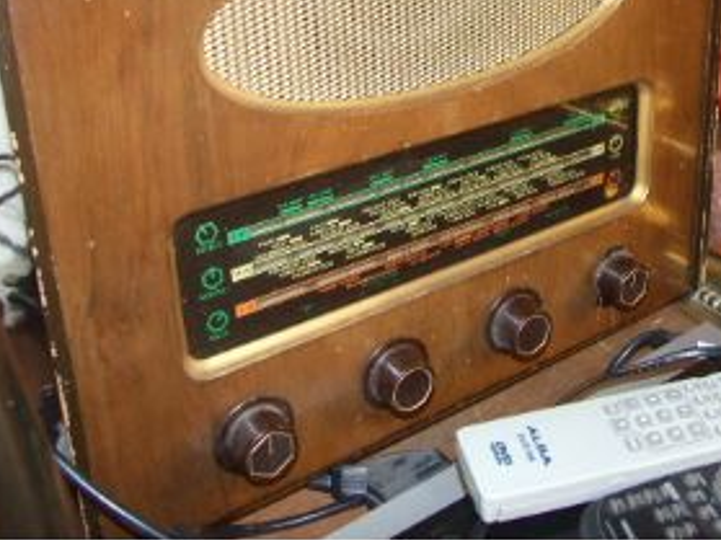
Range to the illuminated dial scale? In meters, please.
~0.808 m
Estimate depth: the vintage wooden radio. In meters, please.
~0.761 m
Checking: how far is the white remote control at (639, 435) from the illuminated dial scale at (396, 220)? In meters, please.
~0.178 m
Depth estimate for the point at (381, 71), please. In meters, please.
~0.773 m
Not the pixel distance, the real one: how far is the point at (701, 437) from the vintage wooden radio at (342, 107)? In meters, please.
~0.262 m
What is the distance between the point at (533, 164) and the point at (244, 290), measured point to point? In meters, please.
~0.197 m
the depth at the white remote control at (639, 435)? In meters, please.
~0.772 m
